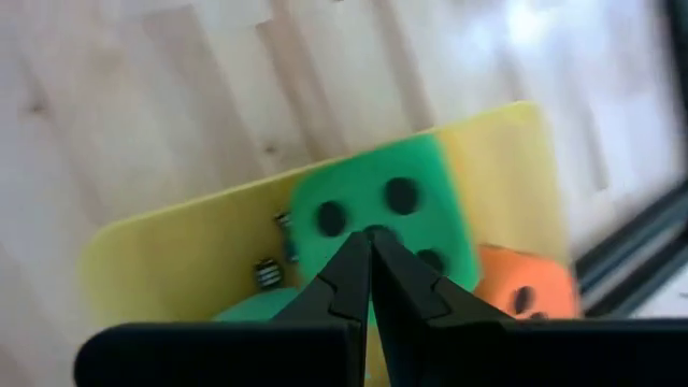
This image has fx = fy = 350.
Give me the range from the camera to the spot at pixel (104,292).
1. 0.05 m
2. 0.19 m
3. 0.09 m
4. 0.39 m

2

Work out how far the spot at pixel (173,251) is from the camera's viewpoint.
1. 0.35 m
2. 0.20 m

2

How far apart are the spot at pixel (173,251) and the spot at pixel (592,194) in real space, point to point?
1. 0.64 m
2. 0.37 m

2

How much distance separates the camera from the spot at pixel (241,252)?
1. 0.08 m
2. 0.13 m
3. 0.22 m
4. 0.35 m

3

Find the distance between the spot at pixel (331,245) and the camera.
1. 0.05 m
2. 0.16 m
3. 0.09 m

2

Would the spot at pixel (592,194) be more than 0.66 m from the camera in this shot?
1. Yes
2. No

2

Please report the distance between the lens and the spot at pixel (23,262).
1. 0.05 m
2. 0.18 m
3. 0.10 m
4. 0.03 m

2

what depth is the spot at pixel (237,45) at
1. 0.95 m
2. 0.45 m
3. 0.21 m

3

